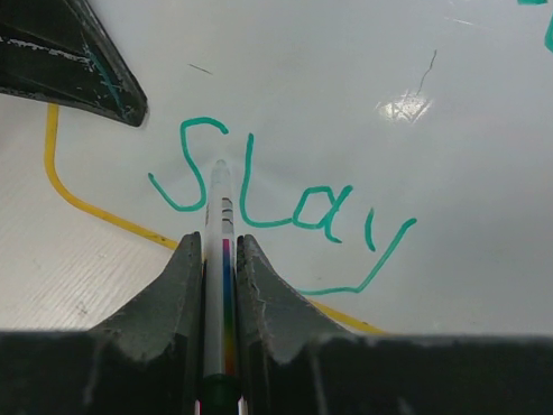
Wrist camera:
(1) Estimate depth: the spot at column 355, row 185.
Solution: 22.9 centimetres.
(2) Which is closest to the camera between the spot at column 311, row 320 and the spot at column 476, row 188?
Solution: The spot at column 311, row 320.
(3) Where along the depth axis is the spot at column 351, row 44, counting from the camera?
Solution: 19.3 centimetres.
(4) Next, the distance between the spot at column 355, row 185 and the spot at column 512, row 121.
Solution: 6.8 centimetres.
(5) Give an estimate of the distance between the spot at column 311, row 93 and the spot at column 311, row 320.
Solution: 14.0 centimetres.
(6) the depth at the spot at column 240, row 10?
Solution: 19.2 centimetres.
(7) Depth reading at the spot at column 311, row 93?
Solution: 20.8 centimetres.
